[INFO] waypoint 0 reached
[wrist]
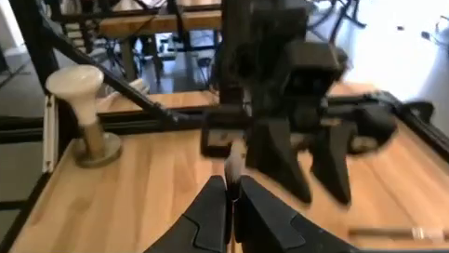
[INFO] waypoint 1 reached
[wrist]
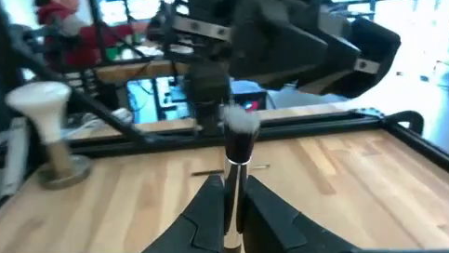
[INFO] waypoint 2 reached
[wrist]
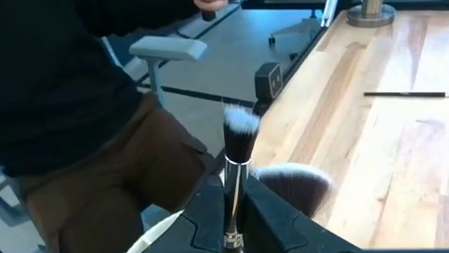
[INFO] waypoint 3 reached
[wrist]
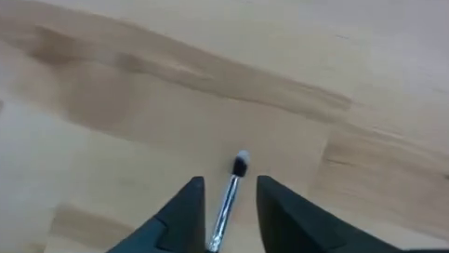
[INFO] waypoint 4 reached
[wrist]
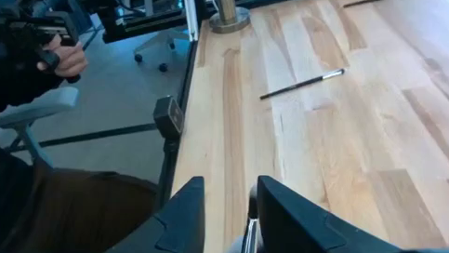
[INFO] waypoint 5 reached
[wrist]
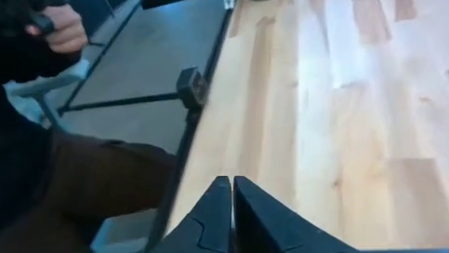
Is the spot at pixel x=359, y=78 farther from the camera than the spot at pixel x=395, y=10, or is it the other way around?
the spot at pixel x=395, y=10
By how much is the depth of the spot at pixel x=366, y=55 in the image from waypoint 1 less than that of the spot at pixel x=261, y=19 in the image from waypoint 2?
117.4 in
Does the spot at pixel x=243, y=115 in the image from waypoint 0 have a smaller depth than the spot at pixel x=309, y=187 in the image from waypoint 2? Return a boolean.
false
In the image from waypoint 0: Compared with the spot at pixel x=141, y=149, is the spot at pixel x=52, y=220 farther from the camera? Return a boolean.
false
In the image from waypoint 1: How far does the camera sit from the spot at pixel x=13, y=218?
17.6 in
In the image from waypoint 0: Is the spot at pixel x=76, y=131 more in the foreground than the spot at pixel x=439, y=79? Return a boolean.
true
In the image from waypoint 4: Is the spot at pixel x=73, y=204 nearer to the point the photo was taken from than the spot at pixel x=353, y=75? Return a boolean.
false
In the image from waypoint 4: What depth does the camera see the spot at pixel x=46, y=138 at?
81.4 in
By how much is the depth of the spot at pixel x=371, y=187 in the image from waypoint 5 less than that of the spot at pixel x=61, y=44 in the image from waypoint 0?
9.1 in
